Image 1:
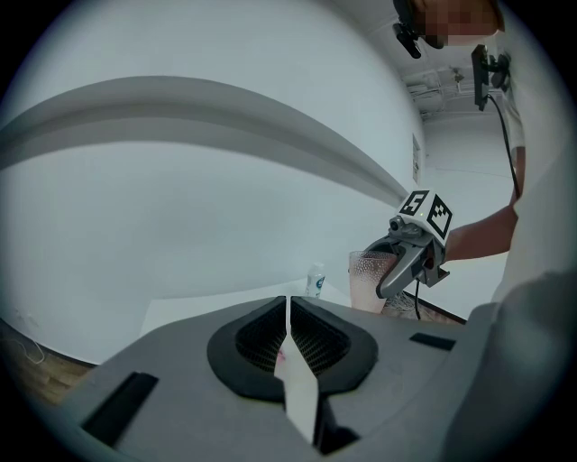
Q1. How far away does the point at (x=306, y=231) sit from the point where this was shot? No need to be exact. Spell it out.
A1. Seven hundred millimetres.

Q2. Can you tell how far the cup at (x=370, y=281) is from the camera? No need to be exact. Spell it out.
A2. One hundred seventy-two millimetres.

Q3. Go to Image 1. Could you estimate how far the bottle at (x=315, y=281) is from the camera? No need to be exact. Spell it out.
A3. Five hundred one millimetres.

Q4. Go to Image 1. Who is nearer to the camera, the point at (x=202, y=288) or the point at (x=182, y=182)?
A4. The point at (x=182, y=182).

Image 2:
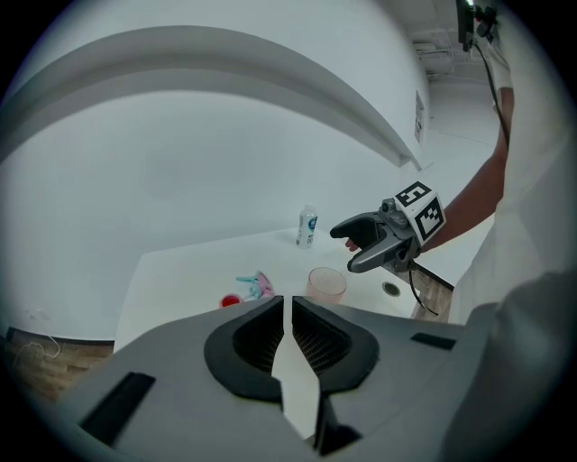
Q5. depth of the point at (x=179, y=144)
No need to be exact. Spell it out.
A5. Three hundred forty-three millimetres.

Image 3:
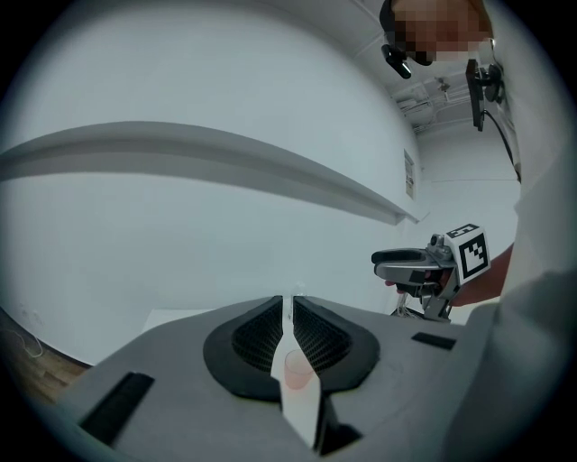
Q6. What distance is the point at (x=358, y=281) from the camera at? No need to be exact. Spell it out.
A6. One thousand eighty millimetres.

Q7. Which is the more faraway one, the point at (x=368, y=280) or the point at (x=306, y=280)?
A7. The point at (x=368, y=280).

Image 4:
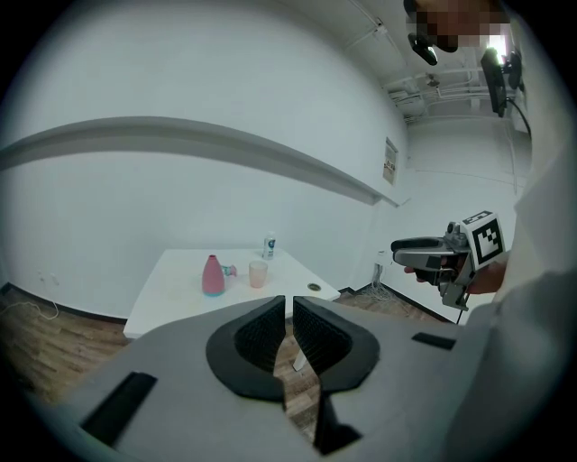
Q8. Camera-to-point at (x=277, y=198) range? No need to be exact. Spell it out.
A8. Nine hundred ninety-six millimetres.

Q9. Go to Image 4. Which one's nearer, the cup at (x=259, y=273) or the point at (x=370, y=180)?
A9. The cup at (x=259, y=273).

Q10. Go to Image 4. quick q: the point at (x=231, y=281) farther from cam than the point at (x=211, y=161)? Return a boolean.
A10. False

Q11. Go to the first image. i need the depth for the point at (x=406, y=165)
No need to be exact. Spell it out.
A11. Nine hundred seventy-nine millimetres.

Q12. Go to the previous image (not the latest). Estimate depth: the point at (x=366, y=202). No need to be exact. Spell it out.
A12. One thousand fifty-six millimetres.

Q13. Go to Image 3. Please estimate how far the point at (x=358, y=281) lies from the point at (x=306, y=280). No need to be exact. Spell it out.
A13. Five hundred eighty-one millimetres.

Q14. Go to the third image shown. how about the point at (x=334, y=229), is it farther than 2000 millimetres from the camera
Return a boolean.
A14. False

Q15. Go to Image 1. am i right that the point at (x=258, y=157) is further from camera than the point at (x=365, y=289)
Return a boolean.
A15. True

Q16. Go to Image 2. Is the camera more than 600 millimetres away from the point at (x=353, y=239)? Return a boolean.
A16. False

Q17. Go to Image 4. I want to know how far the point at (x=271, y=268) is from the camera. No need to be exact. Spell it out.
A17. Seven hundred thirty-seven millimetres.

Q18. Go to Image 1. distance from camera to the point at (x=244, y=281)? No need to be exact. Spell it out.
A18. Five hundred seventy-nine millimetres.

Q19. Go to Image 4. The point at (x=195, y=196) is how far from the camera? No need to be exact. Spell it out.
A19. Seven hundred twenty-five millimetres.

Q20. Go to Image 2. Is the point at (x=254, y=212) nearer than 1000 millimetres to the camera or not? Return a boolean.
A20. True

